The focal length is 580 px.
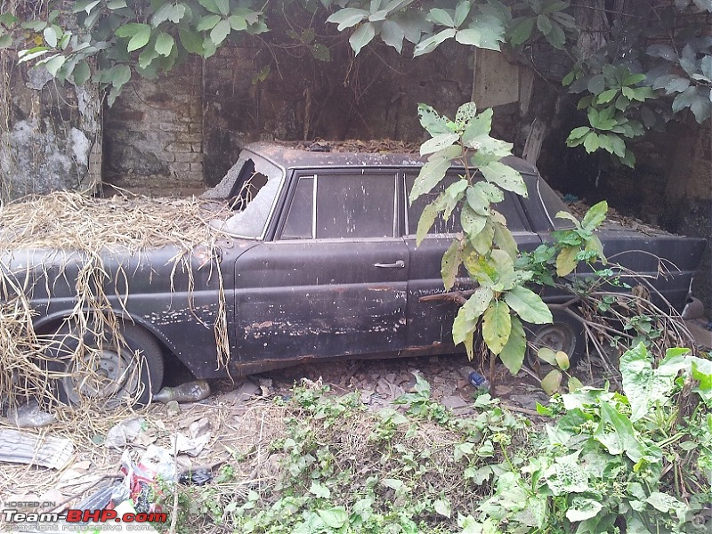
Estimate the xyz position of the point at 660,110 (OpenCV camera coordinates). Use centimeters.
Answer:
(241, -123, 457)

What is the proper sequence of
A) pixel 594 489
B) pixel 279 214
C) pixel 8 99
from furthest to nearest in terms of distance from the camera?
1. pixel 8 99
2. pixel 279 214
3. pixel 594 489

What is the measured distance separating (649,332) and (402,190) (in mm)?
1806

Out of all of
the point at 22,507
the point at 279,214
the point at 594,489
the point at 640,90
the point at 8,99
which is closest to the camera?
the point at 594,489

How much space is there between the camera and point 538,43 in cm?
594

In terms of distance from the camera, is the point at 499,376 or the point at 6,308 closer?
the point at 6,308

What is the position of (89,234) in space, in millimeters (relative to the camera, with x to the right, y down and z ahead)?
(-1574, -192, 3420)

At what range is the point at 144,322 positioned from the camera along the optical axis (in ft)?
11.1

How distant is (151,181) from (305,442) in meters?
3.99

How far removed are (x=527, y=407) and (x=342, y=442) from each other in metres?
1.47

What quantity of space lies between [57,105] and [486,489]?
4.94 metres

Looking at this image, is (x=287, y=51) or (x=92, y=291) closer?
(x=92, y=291)

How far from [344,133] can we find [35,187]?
3.08 meters

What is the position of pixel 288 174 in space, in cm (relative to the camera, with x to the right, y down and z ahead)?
(-42, -58, 365)

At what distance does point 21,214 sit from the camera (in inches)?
146

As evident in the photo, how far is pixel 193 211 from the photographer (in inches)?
153

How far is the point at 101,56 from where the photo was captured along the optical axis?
180 inches

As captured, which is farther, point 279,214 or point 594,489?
point 279,214

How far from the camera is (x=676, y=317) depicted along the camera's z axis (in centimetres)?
394

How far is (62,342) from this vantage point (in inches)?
130

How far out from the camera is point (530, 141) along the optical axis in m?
6.39

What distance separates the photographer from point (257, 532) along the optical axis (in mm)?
2617

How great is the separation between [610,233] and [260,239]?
8.12 feet
